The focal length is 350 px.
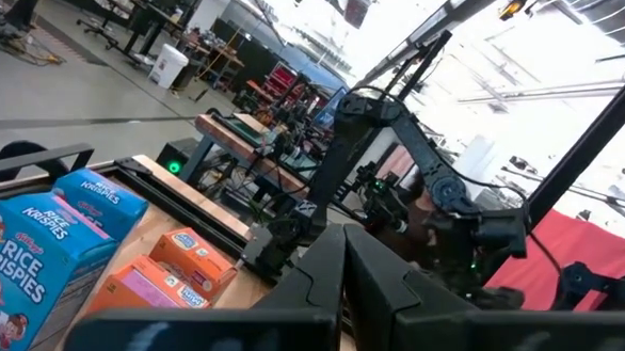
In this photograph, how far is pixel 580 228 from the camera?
2878 mm

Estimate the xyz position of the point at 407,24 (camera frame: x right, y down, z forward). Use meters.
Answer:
(1.250, -1.982, 4.517)

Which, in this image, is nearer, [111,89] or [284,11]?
[111,89]

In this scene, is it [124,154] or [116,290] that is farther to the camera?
[124,154]

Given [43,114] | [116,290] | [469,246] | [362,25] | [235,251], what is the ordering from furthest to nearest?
[362,25] > [43,114] > [235,251] > [469,246] > [116,290]

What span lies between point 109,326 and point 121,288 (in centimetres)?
24.7

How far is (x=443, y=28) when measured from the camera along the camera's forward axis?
2.803 metres

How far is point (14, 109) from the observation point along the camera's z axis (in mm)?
2271

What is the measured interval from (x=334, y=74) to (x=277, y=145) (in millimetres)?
3506

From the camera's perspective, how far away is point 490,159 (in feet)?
15.980

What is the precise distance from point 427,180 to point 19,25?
4421mm

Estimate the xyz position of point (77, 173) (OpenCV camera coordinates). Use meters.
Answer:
(-0.217, -0.002, 0.317)

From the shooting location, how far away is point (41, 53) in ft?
10.832

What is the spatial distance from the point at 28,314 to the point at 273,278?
0.493 meters

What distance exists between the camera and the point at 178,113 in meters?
4.480

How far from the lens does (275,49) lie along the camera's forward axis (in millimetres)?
5043

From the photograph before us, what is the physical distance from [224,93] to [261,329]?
17.914 ft

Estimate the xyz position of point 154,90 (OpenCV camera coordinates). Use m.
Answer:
(-2.142, -1.154, 4.678)

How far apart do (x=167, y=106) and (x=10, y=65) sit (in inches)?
72.08

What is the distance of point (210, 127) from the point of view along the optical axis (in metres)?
1.674

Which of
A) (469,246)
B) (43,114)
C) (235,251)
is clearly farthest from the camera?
(43,114)

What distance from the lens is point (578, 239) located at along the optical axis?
2.818 meters

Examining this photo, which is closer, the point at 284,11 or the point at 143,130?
the point at 143,130
